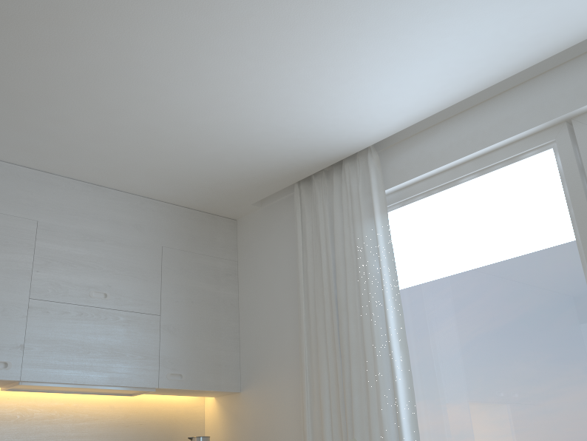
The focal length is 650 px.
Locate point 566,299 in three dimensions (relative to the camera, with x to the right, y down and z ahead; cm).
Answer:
(115, 33, 286)

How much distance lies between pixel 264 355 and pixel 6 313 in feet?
5.04

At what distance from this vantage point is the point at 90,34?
2537mm

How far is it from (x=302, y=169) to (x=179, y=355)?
4.35ft

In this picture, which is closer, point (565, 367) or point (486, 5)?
point (486, 5)

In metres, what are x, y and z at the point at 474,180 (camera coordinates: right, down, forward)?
(0.90, -0.20, 3.31)

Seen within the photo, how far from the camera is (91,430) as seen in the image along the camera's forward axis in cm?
384

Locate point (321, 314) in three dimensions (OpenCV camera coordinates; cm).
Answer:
(15, 52, 369)

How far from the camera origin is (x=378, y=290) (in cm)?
345

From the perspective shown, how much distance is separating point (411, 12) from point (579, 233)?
1.18 meters

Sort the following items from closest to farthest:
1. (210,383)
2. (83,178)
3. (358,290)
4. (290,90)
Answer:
(290,90)
(358,290)
(83,178)
(210,383)

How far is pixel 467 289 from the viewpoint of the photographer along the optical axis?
10.6 feet

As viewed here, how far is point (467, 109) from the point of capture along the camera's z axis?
130 inches

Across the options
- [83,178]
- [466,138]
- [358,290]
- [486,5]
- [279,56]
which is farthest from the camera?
[83,178]

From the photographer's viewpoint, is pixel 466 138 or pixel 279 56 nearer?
pixel 279 56

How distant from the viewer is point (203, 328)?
4.12 m

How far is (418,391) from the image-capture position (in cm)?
332

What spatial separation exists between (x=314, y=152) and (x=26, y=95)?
5.05 ft

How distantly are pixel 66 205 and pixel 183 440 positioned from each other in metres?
1.69

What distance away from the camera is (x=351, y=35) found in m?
2.66

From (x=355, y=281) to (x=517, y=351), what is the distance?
899 mm

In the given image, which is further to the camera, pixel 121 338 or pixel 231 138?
pixel 121 338

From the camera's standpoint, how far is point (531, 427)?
2868 millimetres
